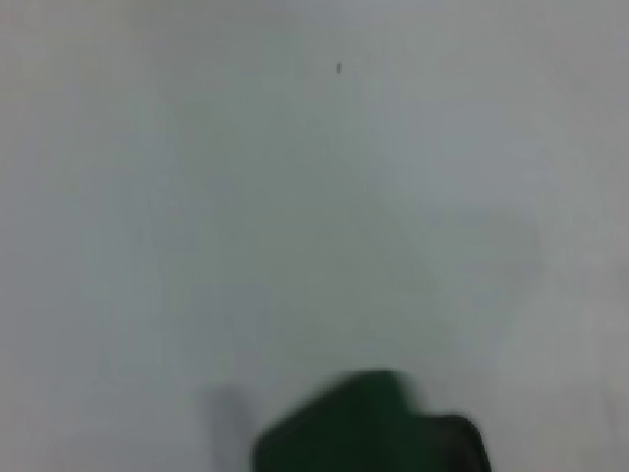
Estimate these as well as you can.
Query: what is distance of pixel <251, 462> to the camera
A) 2 inches B) 11 inches C) 3 inches D) 6 inches
Result: B
Query: From the camera, how far is pixel <456, 378>?
A) 13 inches B) 27 inches C) 57 inches D) 122 inches
Result: A
Query: How far back from the lens is pixel <171, 6>?
A) 4 inches B) 7 inches C) 14 inches
Result: C
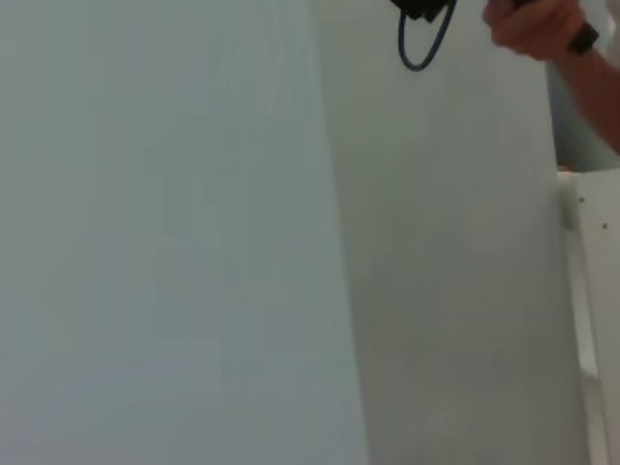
Query: what is distance of pixel <146, 268> to the camera
A) 30 inches B) 16 inches
Result: A
Query: From the camera, how far is pixel <172, 366>?
A) 30 inches B) 95 inches C) 54 inches D) 167 inches
Result: A
Query: How far back from the lens is pixel <355, 205>?
A) 36 inches B) 72 inches
Result: B
